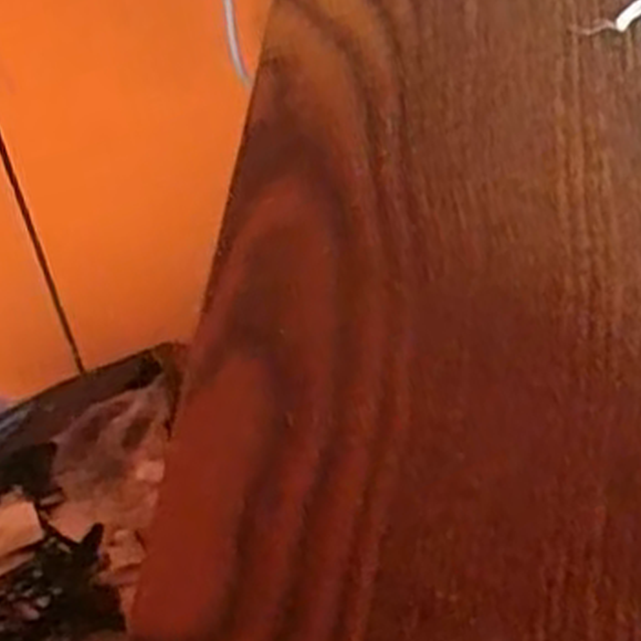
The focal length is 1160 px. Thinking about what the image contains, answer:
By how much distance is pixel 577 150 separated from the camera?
26.9cm

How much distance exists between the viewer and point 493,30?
289mm

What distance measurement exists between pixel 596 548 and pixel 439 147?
10.2 centimetres

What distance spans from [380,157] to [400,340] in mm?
50

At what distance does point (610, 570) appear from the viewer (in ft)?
0.712

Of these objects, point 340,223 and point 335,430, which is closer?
point 335,430

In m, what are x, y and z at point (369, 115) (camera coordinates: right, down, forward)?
(0.012, -0.049, 0.278)

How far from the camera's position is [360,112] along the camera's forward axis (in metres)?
0.278

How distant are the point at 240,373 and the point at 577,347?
70 mm

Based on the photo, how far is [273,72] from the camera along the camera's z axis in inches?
11.24

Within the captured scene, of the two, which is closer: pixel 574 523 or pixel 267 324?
pixel 574 523

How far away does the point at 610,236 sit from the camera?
0.844 ft

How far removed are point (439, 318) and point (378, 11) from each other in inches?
3.56

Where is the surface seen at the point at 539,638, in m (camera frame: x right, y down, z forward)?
(0.040, 0.058, 0.210)

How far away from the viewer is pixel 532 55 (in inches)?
11.27

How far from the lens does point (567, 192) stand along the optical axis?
0.263 metres

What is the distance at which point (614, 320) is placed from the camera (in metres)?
0.246

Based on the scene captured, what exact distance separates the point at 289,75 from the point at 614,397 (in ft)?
0.366

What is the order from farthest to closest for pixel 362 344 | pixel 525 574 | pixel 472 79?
pixel 472 79 → pixel 362 344 → pixel 525 574

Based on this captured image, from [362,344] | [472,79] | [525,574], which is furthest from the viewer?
[472,79]

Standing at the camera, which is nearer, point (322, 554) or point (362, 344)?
point (322, 554)

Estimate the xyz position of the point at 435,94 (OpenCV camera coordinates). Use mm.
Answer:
(27, -54, 280)
